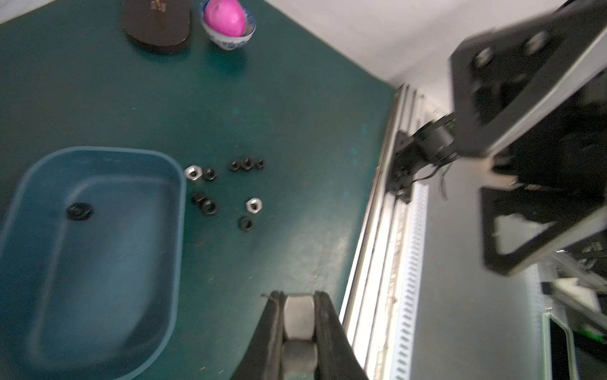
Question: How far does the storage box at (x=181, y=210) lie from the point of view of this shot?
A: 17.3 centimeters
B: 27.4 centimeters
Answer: B

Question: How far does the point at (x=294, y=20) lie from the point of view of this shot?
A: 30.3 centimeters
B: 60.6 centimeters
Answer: B

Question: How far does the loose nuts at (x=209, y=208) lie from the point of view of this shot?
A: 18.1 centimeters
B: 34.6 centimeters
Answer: B

